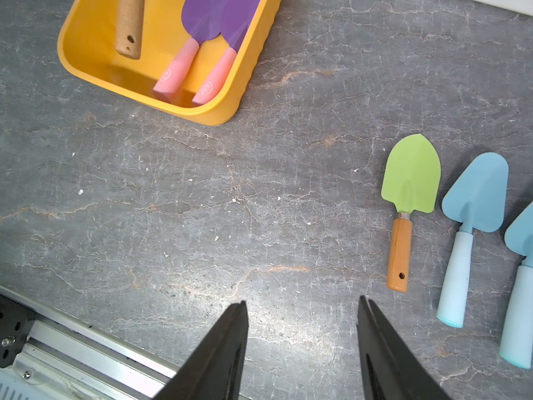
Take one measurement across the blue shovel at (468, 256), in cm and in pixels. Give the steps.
Actual size ~ 19.1 cm
Edges: (461, 327), (478, 156)
Size in pixels = sqrt((478 - 461)**2 + (327 - 156)**2) = 172 px
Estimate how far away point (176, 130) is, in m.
0.342
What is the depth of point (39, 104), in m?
0.366
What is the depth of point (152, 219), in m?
0.325
